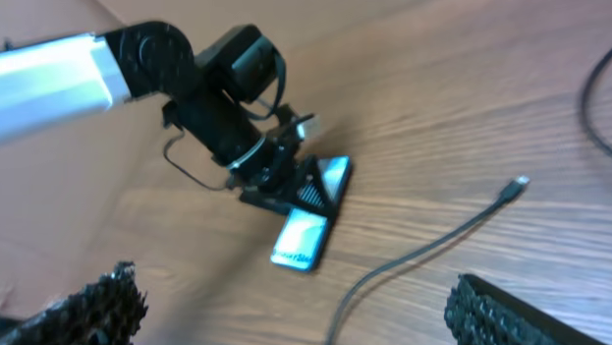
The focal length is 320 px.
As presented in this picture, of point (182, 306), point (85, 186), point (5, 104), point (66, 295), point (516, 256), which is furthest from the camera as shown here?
point (85, 186)

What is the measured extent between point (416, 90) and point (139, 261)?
1.999 ft

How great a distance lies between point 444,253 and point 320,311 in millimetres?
144

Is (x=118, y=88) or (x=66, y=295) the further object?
(x=66, y=295)

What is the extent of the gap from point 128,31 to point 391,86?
34.5 cm

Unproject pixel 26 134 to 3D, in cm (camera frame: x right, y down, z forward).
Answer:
(-22.1, -3.0, 24.6)

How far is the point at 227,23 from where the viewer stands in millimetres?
737

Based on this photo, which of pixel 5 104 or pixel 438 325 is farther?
pixel 438 325

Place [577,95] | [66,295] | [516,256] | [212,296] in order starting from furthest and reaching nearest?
[66,295]
[212,296]
[577,95]
[516,256]

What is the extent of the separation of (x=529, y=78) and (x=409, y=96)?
137 millimetres

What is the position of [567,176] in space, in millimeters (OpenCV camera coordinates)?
(224, 3, 273)

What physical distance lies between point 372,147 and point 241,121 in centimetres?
18.2

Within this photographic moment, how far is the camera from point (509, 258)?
0.877ft

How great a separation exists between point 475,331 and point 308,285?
304 mm

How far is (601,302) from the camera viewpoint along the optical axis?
0.222 metres

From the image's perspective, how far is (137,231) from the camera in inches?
28.81

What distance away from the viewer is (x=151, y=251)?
0.640m

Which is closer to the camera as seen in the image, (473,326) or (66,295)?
(473,326)

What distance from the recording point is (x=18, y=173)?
75.5 centimetres

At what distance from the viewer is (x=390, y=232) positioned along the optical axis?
0.346 metres

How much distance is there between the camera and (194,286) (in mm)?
498

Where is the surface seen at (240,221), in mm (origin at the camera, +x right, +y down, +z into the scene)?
(-106, 79, 514)

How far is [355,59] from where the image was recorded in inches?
22.14
